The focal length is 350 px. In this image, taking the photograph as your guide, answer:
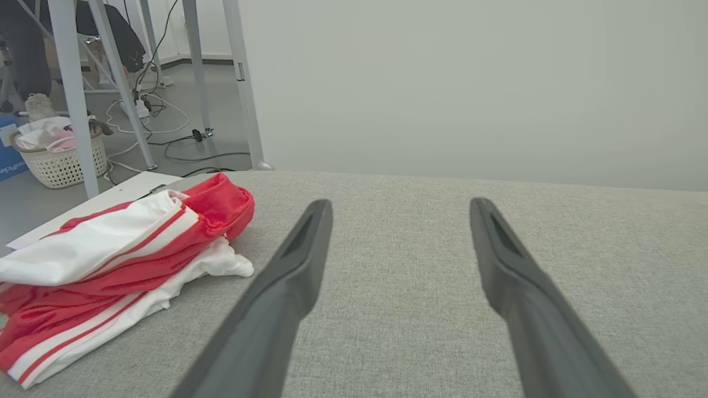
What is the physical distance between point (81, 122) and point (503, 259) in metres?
1.18

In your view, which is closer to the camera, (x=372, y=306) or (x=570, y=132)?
(x=372, y=306)

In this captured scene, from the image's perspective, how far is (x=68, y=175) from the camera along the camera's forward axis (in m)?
1.19

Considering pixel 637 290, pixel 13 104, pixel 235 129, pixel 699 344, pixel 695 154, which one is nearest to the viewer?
pixel 699 344

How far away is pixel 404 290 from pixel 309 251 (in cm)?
21.2

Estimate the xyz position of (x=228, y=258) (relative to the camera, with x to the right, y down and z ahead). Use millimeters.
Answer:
(-100, 47, 292)

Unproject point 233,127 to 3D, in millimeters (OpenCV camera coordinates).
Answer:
(-579, -350, 1726)

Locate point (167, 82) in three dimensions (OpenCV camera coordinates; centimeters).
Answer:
(-127.9, -80.4, 246.8)

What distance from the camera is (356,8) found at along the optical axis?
574 mm

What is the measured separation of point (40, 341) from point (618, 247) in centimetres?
46.6

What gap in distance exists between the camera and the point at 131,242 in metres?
0.24

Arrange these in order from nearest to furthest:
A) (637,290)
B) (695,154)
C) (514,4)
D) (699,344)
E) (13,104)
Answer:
(699,344) < (637,290) < (514,4) < (695,154) < (13,104)

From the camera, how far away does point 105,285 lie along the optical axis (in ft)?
0.84

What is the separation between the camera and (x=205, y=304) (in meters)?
0.28

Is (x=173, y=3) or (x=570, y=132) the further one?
(x=173, y=3)

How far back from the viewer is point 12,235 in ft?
3.33

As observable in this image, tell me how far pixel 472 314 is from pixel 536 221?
154 mm

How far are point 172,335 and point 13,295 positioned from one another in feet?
0.38

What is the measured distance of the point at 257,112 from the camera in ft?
2.37

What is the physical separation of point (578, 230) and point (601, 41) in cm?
37.7

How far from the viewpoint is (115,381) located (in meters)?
0.23

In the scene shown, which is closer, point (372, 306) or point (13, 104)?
point (372, 306)

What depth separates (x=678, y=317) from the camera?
9.38 inches
